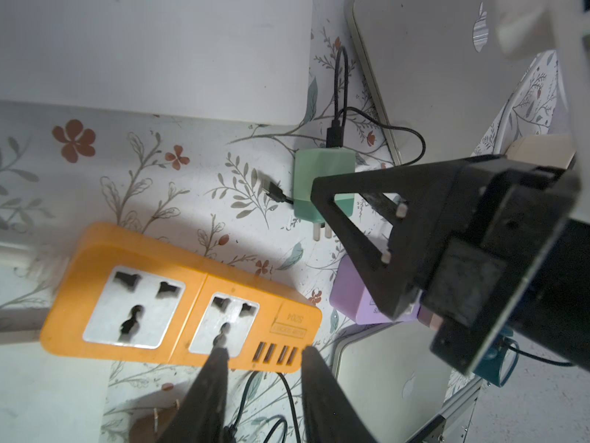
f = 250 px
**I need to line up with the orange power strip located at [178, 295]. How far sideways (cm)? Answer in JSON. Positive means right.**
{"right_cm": -4.5}

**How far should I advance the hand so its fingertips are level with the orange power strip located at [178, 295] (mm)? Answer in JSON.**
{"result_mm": 30}

